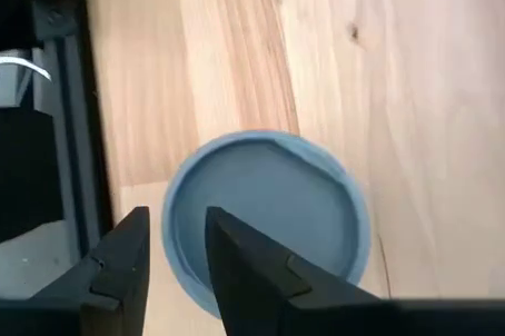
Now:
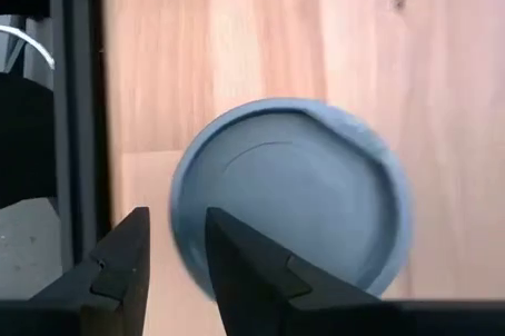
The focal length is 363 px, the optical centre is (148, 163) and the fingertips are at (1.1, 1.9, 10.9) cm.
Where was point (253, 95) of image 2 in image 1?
[230, 126]
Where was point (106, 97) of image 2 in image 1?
[101, 134]
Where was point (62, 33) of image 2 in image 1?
[59, 81]
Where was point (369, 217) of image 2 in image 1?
[335, 230]
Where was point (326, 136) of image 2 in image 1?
[294, 162]
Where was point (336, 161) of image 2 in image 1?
[304, 184]
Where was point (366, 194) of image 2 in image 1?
[331, 211]
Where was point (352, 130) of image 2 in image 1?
[315, 157]
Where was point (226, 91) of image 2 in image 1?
[207, 124]
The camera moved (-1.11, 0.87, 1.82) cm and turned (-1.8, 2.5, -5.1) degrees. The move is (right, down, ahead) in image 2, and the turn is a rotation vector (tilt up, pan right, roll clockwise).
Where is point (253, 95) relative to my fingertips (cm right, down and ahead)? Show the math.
In image 1: (230, 126)
Lens distortion: small
With the camera's turn undone = (230, 126) rotated by (1.8, -2.5, 5.1) degrees = (217, 122)
Disparity in x = 217 - 253 = -36 px
Pixels from centre = 217 - 148 = 69 px
Depth = (focal length × move right - pixels from centre × move ahead) / disparity = (363 × (-1.11) - 69 × 1.82) / (-36) = (-402.93 - 125.58) / (-36) = -528.51 / (-36) = 14.7 cm
Right of the camera = (x - centre x) × depth / focal length = (253 - 148) × 14.7 / 363 = 4.3 cm
Down from the camera = (y - centre y) × depth / focal length = (95 - 163) × 14.7 / 363 = -2.8 cm
From the fingertips = (right, down, depth) - fingertips = (4.3, -2.8, 14.7) - (1.1, 1.9, 10.9) = (3.2, -4.7, 3.8) cm
Would the fingertips close on that exact spot? no
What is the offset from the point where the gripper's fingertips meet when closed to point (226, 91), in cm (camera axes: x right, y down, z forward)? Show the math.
In image 1: (207, 124)
Lens distortion: small
With the camera's turn undone = (207, 124) rotated by (1.8, -2.5, 5.1) degrees = (195, 117)
Disparity in x = 195 - 226 = -31 px
Pixels from centre = 195 - 148 = 47 px
Depth = (focal length × move right - pixels from centre × move ahead) / disparity = (363 × (-1.11) - 47 × 1.82) / (-31) = (-402.93 - 85.54) / (-31) = -488.47 / (-31) = 15.8 cm
Right of the camera = (x - centre x) × depth / focal length = (226 - 148) × 15.8 / 363 = 3.4 cm
Down from the camera = (y - centre y) × depth / focal length = (91 - 163) × 15.8 / 363 = -3.1 cm
From the fingertips = (right, down, depth) - fingertips = (3.4, -3.1, 15.8) - (1.1, 1.9, 10.9) = (2.3, -5.0, 4.9) cm
Would the fingertips close on that exact spot? no
